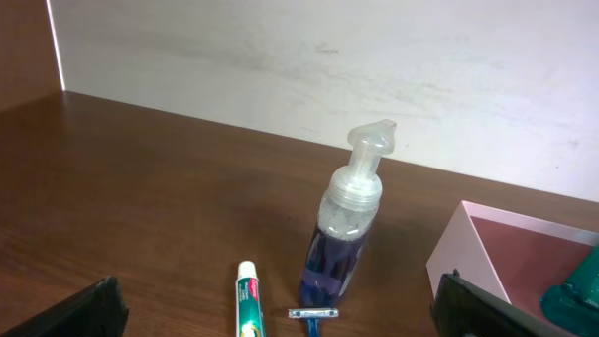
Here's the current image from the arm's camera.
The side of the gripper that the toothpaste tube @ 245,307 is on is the left.
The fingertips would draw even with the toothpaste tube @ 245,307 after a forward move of 4.8 in.
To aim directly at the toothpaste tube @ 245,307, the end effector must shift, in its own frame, down.
